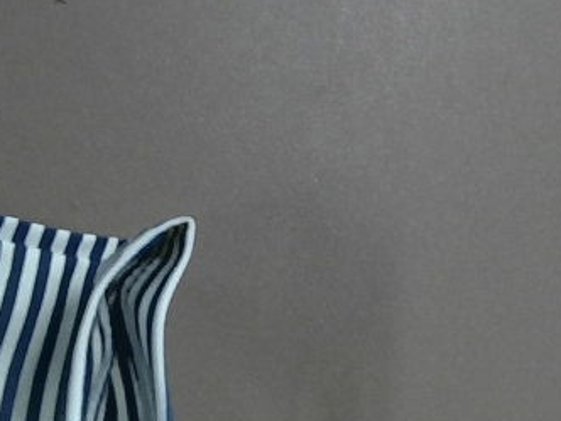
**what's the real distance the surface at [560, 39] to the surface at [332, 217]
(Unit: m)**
Straight line: 0.08 m.

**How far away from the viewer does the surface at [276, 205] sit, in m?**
That's 0.20 m.

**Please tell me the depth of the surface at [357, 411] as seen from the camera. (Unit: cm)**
Estimated at 20 cm.

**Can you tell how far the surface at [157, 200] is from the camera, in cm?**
It's roughly 19 cm from the lens.

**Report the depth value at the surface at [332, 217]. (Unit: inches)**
That's 8 in.

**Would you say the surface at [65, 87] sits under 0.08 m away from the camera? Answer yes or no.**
no

